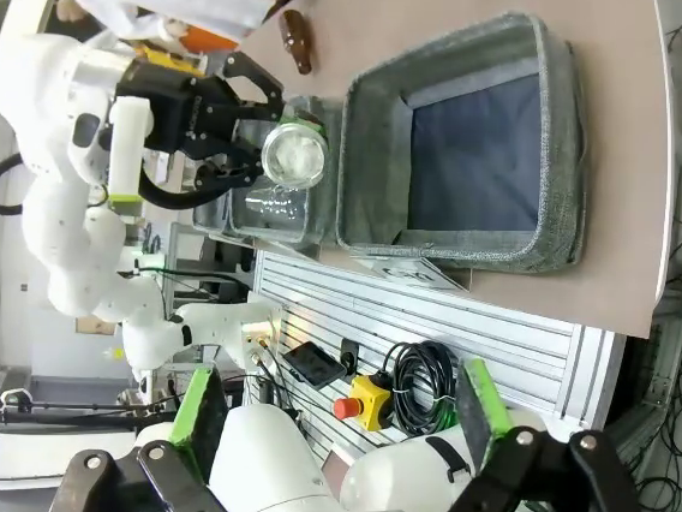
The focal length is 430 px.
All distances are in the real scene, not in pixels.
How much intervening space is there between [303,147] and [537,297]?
258 mm

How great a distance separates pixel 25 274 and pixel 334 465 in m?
5.608

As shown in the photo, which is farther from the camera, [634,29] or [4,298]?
[4,298]

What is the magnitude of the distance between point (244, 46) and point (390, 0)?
69.7 cm

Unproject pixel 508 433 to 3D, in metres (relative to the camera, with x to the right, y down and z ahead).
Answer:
(0.042, 0.044, 0.097)

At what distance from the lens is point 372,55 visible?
64.3cm

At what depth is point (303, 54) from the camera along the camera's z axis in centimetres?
77.8

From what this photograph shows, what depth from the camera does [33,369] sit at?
4761 mm

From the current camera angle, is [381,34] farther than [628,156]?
Yes

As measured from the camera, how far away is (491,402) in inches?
4.34

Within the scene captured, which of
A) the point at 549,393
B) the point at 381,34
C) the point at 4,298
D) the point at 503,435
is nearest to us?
the point at 503,435

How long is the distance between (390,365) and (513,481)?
71.2cm

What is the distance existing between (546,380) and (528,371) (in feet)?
0.101

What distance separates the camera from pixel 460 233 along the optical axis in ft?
1.548

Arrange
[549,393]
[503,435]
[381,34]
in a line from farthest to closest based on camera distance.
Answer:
[381,34], [549,393], [503,435]

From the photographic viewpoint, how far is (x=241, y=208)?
845 mm

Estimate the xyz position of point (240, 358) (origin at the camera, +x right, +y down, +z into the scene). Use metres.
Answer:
(-0.271, 0.278, 1.139)

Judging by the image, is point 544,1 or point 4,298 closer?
point 544,1

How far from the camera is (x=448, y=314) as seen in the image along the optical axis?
0.671 m

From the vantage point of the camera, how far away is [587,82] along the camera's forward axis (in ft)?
1.141

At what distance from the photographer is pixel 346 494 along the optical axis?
424 mm

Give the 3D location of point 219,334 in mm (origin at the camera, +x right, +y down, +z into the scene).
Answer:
(-321, 208, 1110)

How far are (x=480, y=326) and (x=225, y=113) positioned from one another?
0.457m
